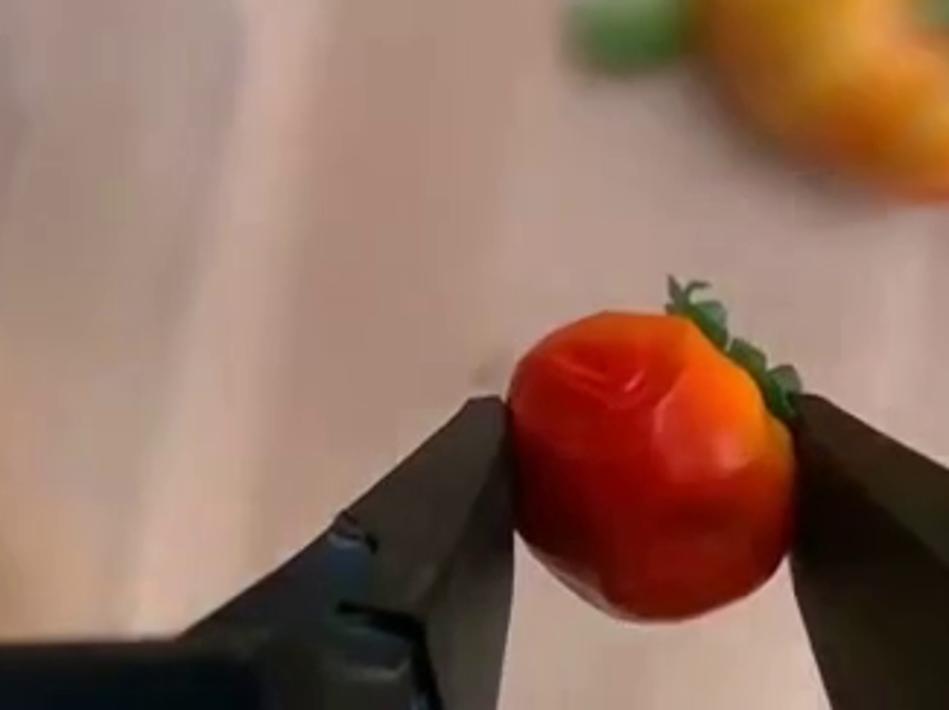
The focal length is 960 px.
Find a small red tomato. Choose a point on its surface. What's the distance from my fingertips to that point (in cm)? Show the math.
Where the fingertips would meet: at (651, 445), depth ~ 10.9 cm
Small red tomato: at (655, 451), depth ~ 9.2 cm
Forward = object depth - fingertip depth = 9.2 - 10.9 = -1.7 cm
Right of the fingertips ~ -0.1 cm
Down from the fingertips ~ -0.2 cm
Distance = sqrt(forward**2 + right**2 + down**2) = sqrt((-1.7)**2 + (-0.1)**2 + (-0.2)**2) = 1.7 cm
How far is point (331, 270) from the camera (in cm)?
21.9
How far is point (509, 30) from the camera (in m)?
0.213
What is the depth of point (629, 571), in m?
0.094
